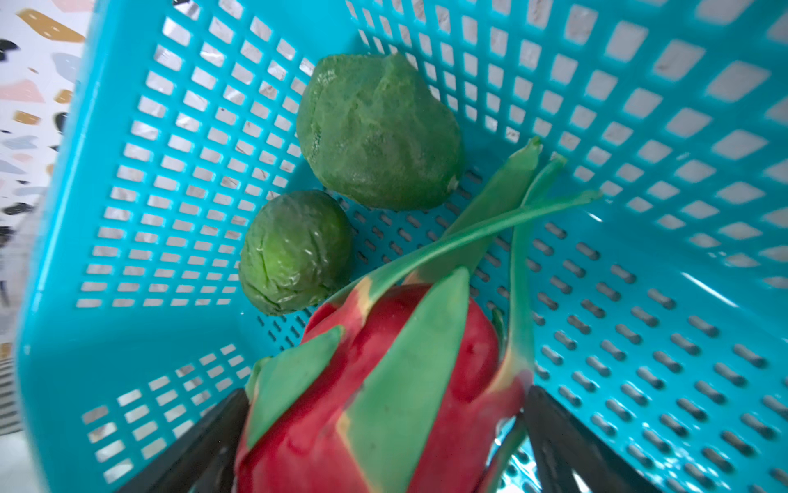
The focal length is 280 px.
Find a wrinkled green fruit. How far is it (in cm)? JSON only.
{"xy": [379, 134], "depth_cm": 10.6}
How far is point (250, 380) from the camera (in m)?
0.097
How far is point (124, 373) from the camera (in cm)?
16.8
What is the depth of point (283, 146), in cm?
17.4
